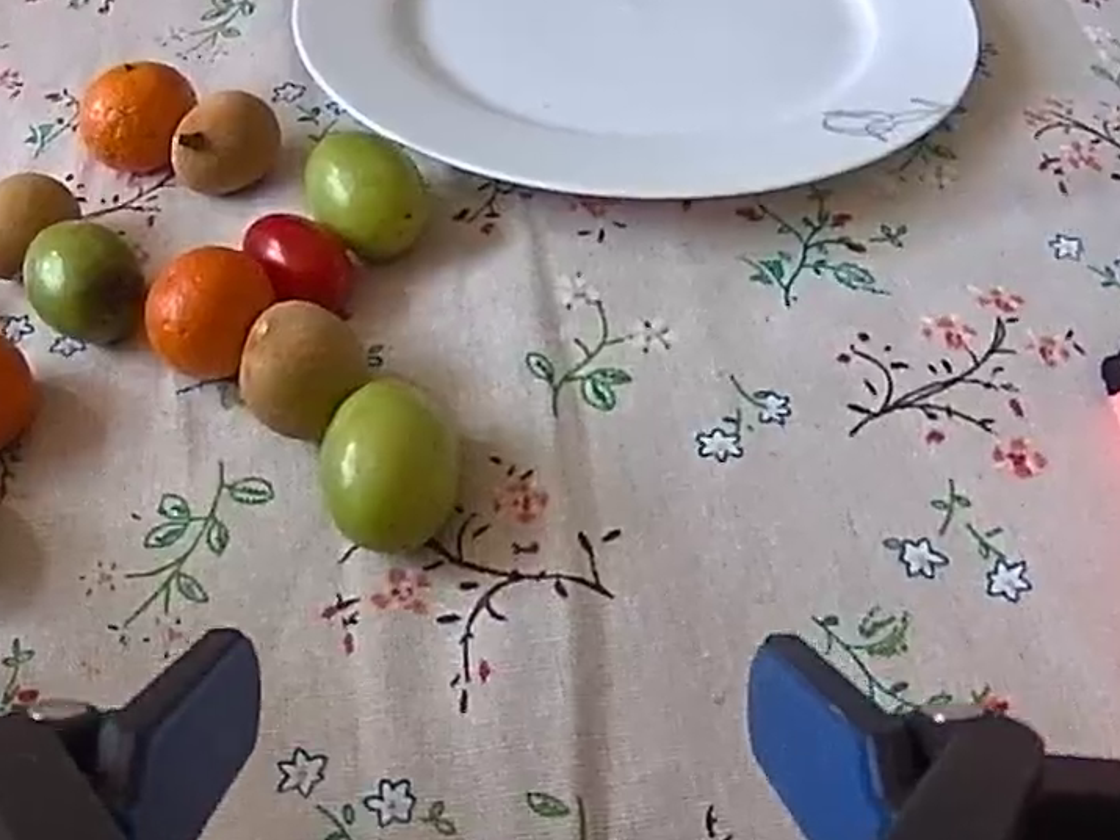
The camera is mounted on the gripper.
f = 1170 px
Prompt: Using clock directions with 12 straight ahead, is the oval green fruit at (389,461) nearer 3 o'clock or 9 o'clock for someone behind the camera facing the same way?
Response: 9 o'clock

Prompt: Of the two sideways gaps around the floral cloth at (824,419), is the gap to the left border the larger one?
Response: yes

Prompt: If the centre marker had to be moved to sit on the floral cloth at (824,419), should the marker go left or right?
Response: right

